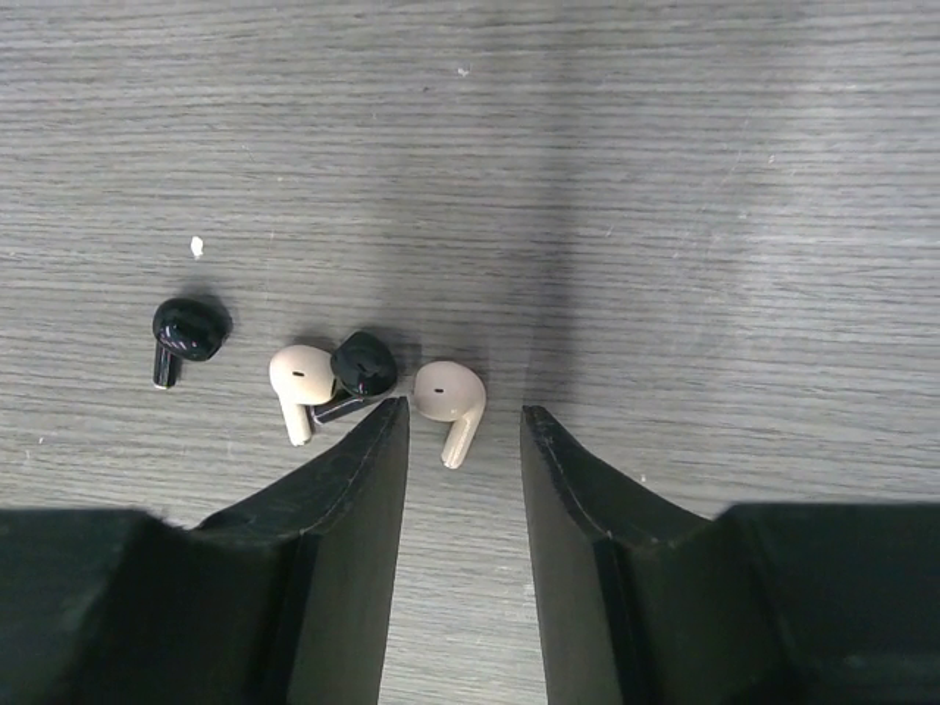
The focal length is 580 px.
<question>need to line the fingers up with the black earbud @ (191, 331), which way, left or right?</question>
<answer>Left</answer>
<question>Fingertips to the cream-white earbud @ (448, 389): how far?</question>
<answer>About 0.01 m</answer>
